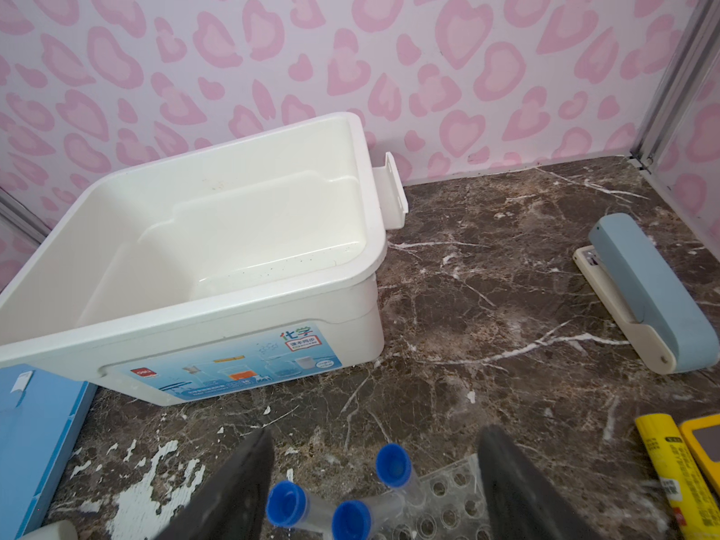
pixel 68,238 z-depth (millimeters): 319
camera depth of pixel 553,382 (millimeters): 287
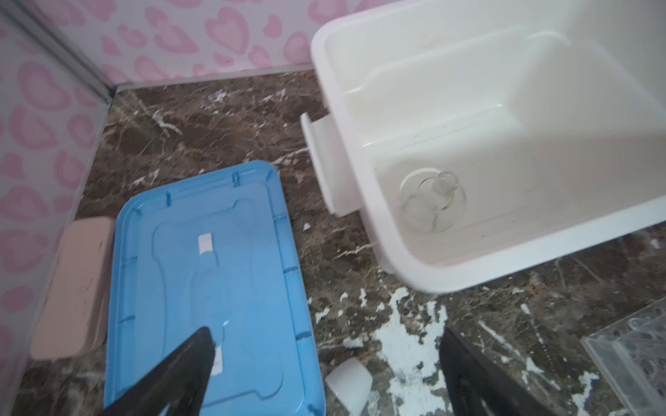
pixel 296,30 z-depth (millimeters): 414
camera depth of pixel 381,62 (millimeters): 272
